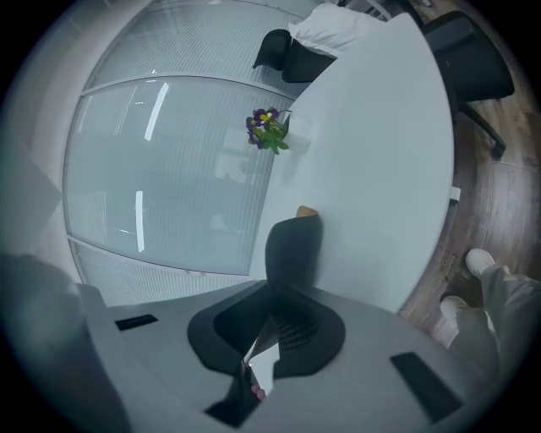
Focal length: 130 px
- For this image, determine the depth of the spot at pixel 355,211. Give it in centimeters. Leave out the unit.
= 15.0
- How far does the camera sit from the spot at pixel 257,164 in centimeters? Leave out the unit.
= 59.0
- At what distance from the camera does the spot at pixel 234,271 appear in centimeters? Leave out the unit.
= 69.8
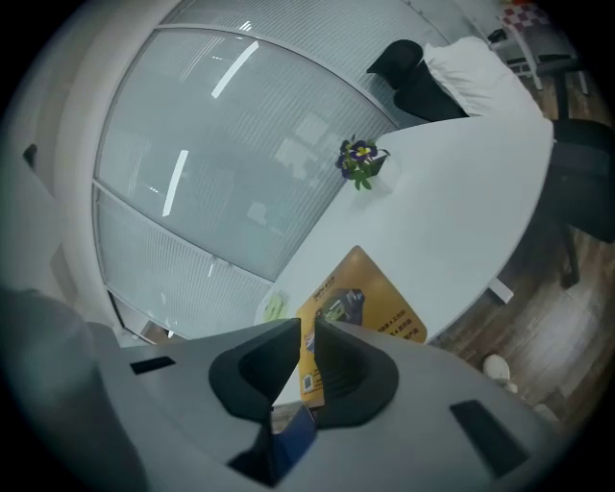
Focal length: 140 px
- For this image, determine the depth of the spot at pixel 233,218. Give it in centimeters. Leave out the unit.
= 63.3
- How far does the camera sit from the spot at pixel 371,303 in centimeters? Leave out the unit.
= 22.6
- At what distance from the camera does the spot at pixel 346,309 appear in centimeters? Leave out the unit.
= 26.5
